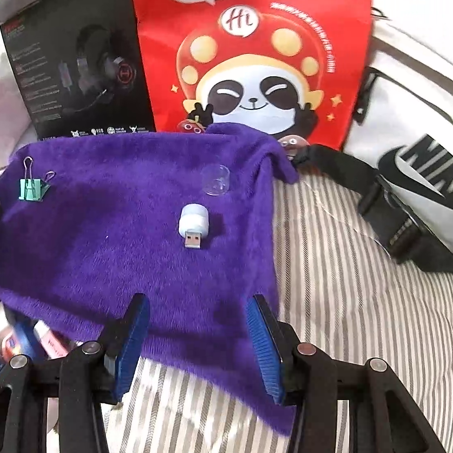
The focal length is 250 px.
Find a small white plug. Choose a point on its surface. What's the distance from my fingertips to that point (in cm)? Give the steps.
Where the fingertips would meet: at (201, 305), depth: about 12.9 cm
Small white plug: at (194, 221), depth: about 19.1 cm
Ahead = object depth - fingertip depth = 19.1 - 12.9 = 6.2 cm
Right of the fingertips: about -0.4 cm
Down from the fingertips: about -4.8 cm
Distance = sqrt(ahead^2 + right^2 + down^2) = sqrt(6.2^2 + (-0.4)^2 + (-4.8)^2) = 7.9 cm
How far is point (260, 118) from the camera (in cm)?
24.0
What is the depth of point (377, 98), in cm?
18.1
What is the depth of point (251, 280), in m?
0.158
